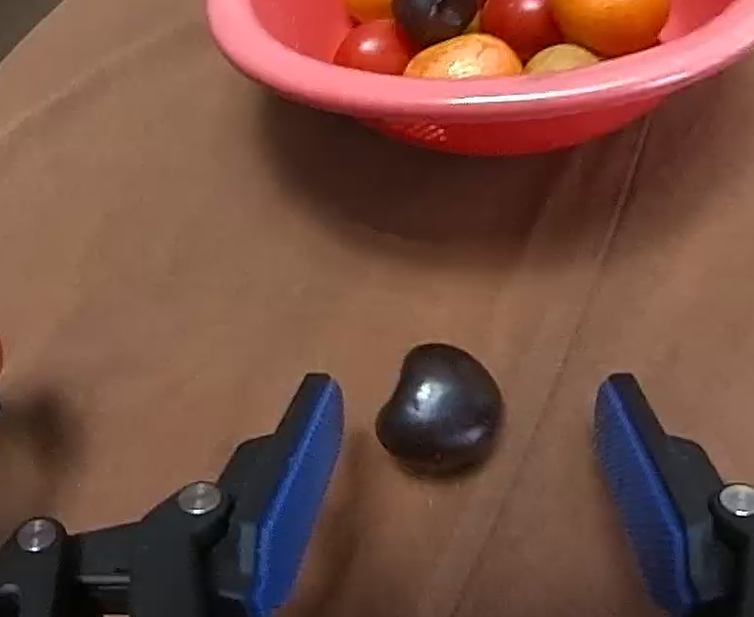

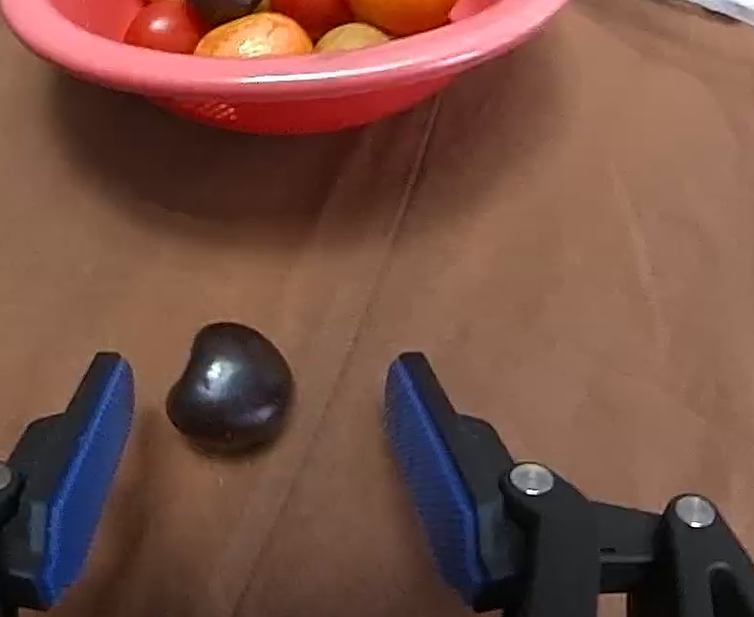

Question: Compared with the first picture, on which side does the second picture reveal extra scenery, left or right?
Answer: right

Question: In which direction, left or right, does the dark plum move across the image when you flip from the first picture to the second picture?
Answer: left

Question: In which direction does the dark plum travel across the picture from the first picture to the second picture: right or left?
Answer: left

